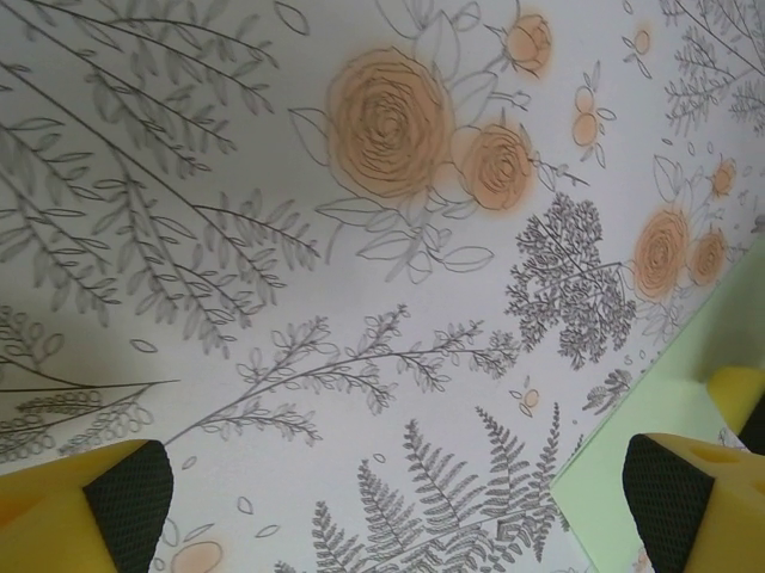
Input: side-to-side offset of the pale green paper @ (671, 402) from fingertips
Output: Right by 14.5 centimetres
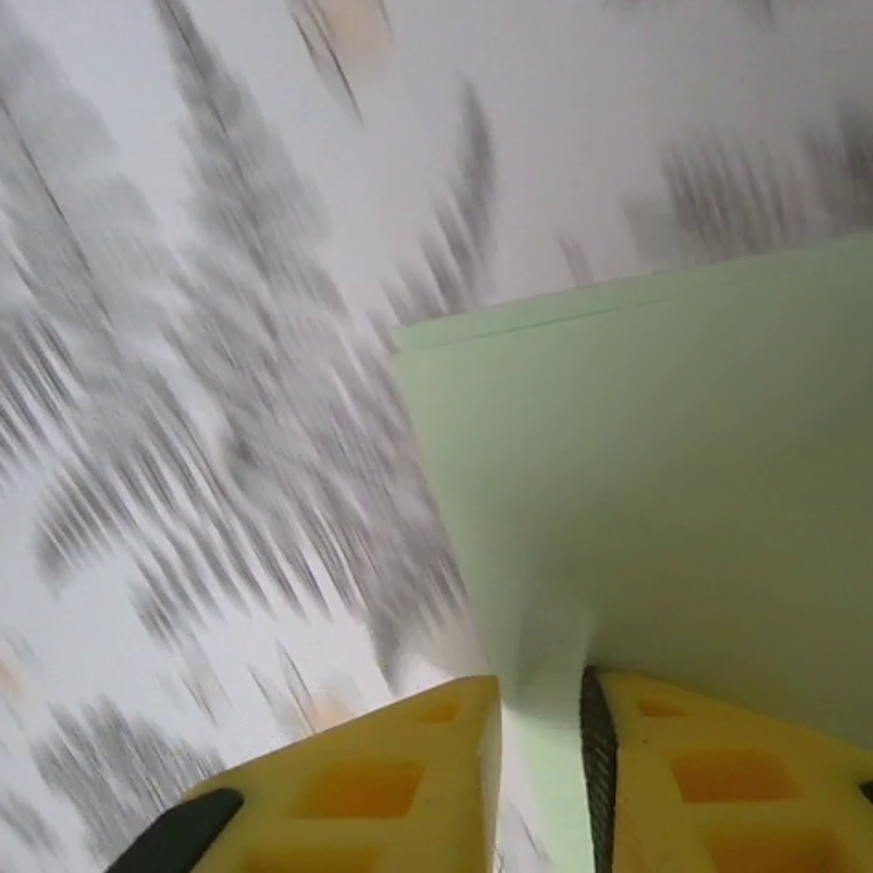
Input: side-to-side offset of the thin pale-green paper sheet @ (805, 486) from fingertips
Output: Right by 2.6 centimetres
